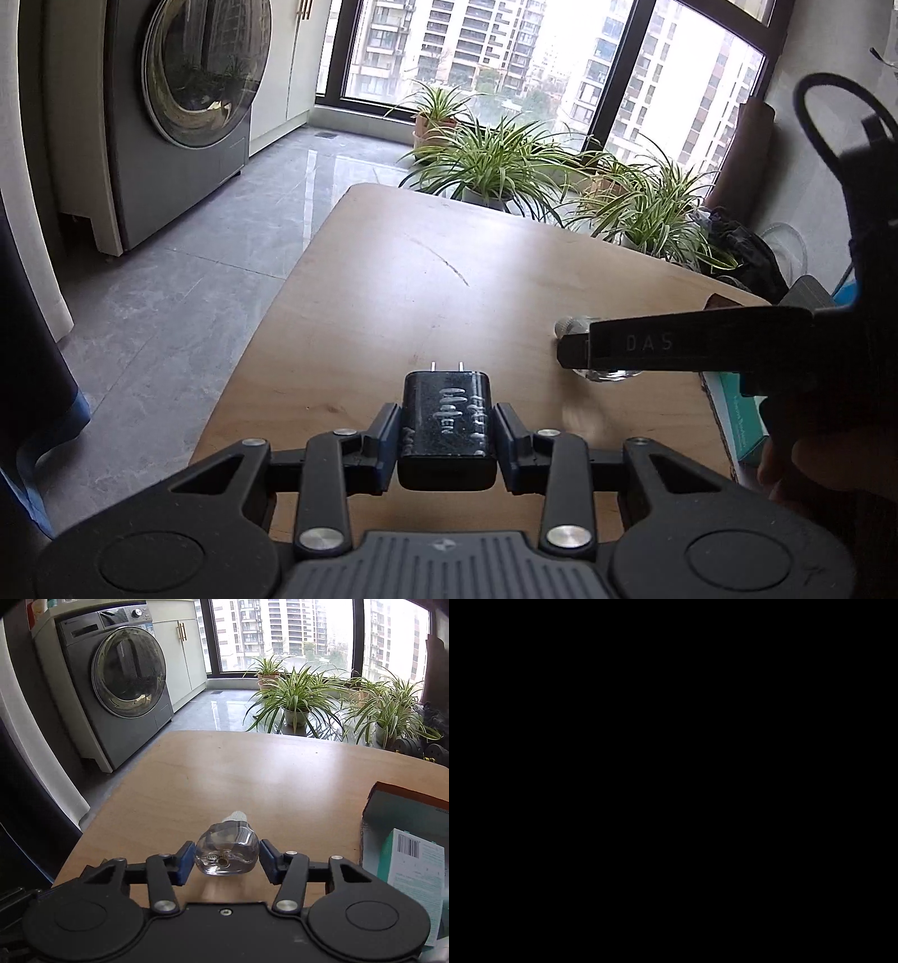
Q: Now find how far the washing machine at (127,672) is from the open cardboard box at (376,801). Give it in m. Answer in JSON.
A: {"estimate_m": 1.051}
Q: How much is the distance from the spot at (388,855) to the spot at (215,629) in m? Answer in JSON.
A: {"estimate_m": 1.875}
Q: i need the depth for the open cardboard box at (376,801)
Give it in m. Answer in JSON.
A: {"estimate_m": 0.167}
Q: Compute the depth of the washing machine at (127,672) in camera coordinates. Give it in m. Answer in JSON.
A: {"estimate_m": 0.785}
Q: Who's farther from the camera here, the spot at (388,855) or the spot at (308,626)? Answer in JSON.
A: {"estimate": "spot at (308,626)"}
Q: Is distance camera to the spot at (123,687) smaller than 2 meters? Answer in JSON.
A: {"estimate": true}
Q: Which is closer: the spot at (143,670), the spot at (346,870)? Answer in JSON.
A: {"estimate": "spot at (346,870)"}
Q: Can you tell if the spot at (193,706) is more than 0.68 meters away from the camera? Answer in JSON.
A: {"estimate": true}
